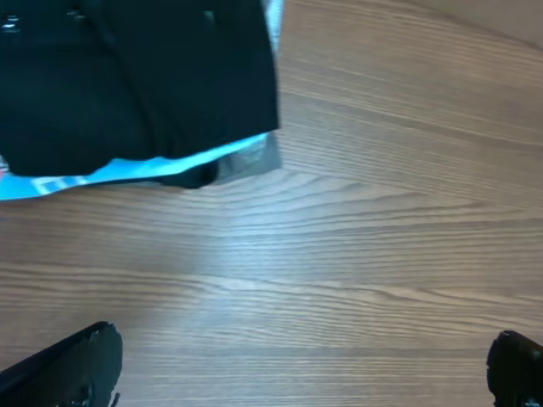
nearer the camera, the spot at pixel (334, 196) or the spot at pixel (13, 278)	spot at pixel (13, 278)
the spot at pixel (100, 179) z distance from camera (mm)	317
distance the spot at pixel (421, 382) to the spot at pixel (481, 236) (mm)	204
